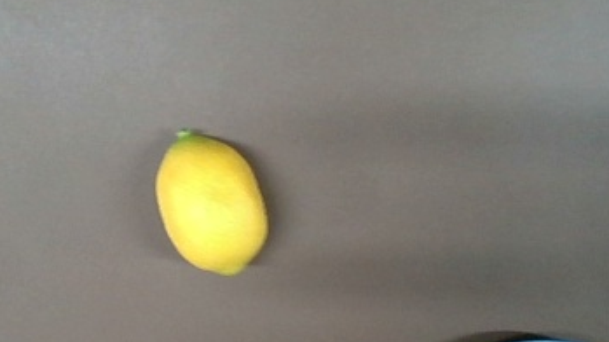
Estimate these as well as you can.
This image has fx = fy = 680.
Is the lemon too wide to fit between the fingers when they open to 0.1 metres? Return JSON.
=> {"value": false}
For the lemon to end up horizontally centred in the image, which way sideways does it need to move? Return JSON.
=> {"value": "right"}
